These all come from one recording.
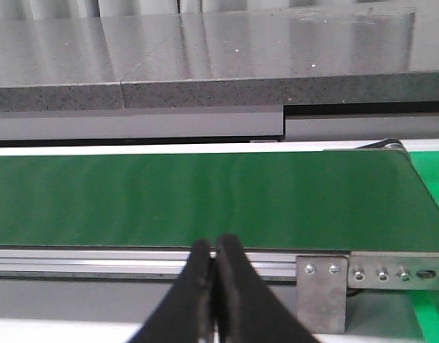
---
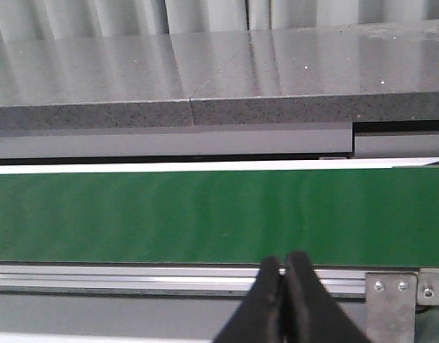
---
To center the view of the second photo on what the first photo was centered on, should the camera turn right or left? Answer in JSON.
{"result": "right"}
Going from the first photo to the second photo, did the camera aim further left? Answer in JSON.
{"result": "yes"}
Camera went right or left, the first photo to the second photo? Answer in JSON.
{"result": "left"}
